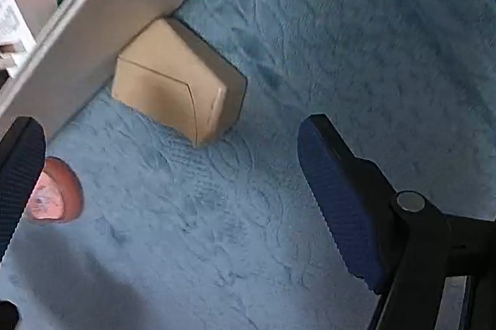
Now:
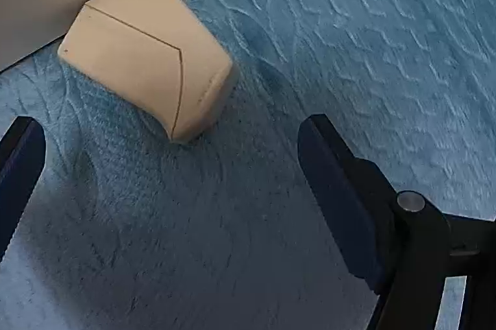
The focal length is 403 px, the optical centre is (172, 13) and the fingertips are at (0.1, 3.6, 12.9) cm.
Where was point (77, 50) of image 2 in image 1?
[122, 93]
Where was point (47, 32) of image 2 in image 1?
[103, 73]
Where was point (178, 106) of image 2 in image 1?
[195, 127]
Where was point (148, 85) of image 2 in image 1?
[172, 114]
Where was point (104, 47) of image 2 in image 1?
[138, 89]
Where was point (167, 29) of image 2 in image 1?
[176, 69]
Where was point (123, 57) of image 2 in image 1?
[151, 95]
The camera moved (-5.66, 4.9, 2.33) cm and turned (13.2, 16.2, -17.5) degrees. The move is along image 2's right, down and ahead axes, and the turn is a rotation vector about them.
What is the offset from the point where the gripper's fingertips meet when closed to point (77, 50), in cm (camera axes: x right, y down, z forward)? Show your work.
In image 1: (122, 93)
Lens distortion: small
Without the rotation = (122, 93) rotated by (-13.2, -16.2, 17.5) degrees = (-51, 166)
Parallax in x = -51 - 77 = -128 px
Pixels from centre = -51 - 172 = -223 px
Depth = (focal length · move right - pixels from centre · move ahead) / parallax = (403 · (-5.66) - (-223) · 2.33) / (-128) = (-2280.98 - (-519.59)) / (-128) = -1761.39 / (-128) = 13.8 cm
Right of the camera = (x - centre x) · depth / focal length = (77 - 172) · 13.8 / 403 = -3.3 cm
Down from the camera = (y - centre y) · depth / focal length = (50 - 13) · 13.8 / 403 = 1.3 cm
Offset = (right, down, depth) - fingertips = (-3.3, 1.3, 13.8) - (0.1, 3.6, 12.9) = (-3.4, -2.3, 0.9) cm
Between the fingers? no
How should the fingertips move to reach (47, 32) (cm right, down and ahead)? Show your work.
In image 1: (103, 73)
Lens distortion: small
Without the rotation = (103, 73) rotated by (-13.2, -16.2, 17.5) degrees = (-65, 136)
Parallax in x = -65 - 47 = -112 px
Pixels from centre = -65 - 172 = -237 px
Depth = (focal length · move right - pixels from centre · move ahead) / parallax = (403 · (-5.66) - (-237) · 2.33) / (-112) = (-2280.98 - (-552.21)) / (-112) = -1728.77 / (-112) = 15.4 cm
Right of the camera ≈ -5.0 cm
Down from the camera ≈ 0.7 cm
Offset = (right, down, depth) - fingertips = (-5.0, 0.7, 15.4) - (0.1, 3.6, 12.9) = (-5.1, -2.9, 2.5) cm
Between the fingers? no
